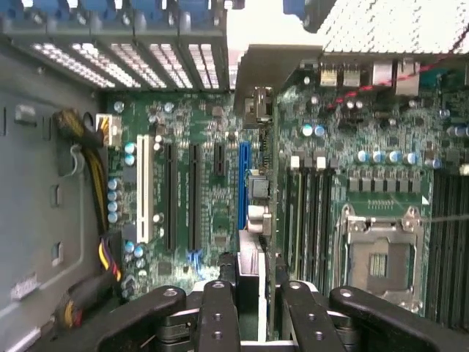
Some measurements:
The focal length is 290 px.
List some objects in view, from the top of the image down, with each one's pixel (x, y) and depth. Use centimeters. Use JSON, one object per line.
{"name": "red wire", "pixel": [424, 68], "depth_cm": 21.8}
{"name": "blue capacitor", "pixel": [319, 131], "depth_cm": 23.2}
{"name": "blue capacitor", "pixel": [130, 148], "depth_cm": 23.3}
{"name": "blue expansion slot", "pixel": [245, 152], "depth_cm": 23.7}
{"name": "blue capacitor", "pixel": [362, 156], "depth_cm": 23.3}
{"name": "black memory slot", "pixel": [195, 157], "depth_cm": 23.4}
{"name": "blue capacitor", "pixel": [378, 157], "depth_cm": 23.2}
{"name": "blue capacitor", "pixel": [394, 157], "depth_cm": 23.2}
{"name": "blue capacitor", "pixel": [410, 158], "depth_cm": 23.2}
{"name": "blue capacitor", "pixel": [130, 159], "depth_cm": 23.4}
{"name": "blue capacitor", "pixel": [434, 163], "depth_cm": 23.3}
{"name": "black memory slot", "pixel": [171, 174], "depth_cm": 24.0}
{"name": "green computer motherboard", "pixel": [355, 176], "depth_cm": 24.1}
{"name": "blue capacitor", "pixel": [113, 184], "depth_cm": 23.5}
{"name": "black memory slot", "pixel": [315, 184], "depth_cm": 23.8}
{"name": "blue capacitor", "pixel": [113, 206], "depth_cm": 23.6}
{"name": "blue capacitor", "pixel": [113, 217], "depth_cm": 23.6}
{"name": "black memory slot", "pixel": [324, 232], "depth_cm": 24.1}
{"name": "blue capacitor", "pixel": [129, 246], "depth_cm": 23.9}
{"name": "blue capacitor", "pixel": [138, 251], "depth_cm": 23.9}

